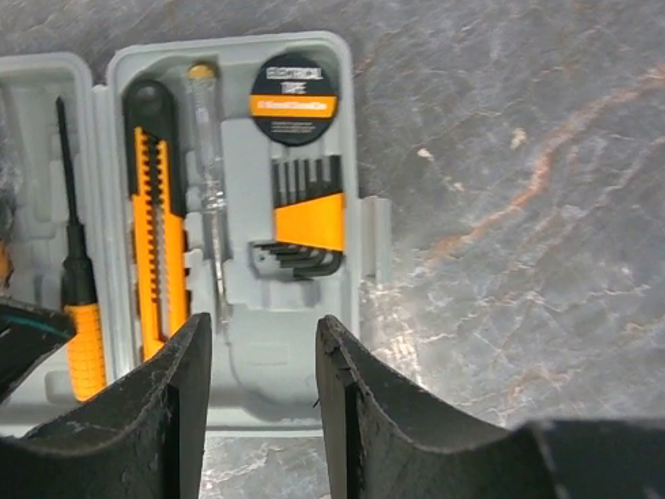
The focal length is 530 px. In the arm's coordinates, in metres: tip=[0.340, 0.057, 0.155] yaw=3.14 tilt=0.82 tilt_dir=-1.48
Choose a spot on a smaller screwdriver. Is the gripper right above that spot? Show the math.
Smaller screwdriver: pixel (79, 288)
Spot straight below the gripper: (289, 281)
Error right in the image ≈ -0.110 m
Error up in the image ≈ -0.004 m
Image right, in the arm's axes = (cos(yaw), sin(yaw)) = (cos(3.14), sin(3.14)) = (-1.000, 0.002)
Image up, in the arm's axes = (-sin(yaw), cos(yaw)) = (-0.002, -1.000)
Move = error right × image right + error up × image up = -0.110 × (-1.000, 0.002) + (-0.004) × (-0.002, -1.000) = (0.110, 0.004) m
Target = tip + move = (0.340, 0.057) + (0.110, 0.004) = (0.450, 0.061) m
Length of the move = √(0.110² + 0.004²) = 0.110 m
Lined up (within 0.02 m)? 0.110 ≥ 0.02, so no
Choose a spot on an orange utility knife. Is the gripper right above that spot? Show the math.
Orange utility knife: pixel (155, 180)
Spot straight below the gripper: (289, 281)
Error right in the image ≈ -0.067 m
Error up in the image ≈ 0.052 m
Image right, in the arm's axes = (cos(yaw), sin(yaw)) = (cos(3.14), sin(3.14)) = (-1.000, 0.002)
Image up, in the arm's axes = (-sin(yaw), cos(yaw)) = (-0.002, -1.000)
Move = error right × image right + error up × image up = -0.067 × (-1.000, 0.002) + 0.052 × (-0.002, -1.000) = (0.067, -0.052) m
Target = tip + move = (0.340, 0.057) + (0.067, -0.052) = (0.407, 0.005) m
Length of the move = √(0.067² + (-0.052)²) = 0.085 m
Lined up (within 0.02 m)? 0.085 ≥ 0.02, so no
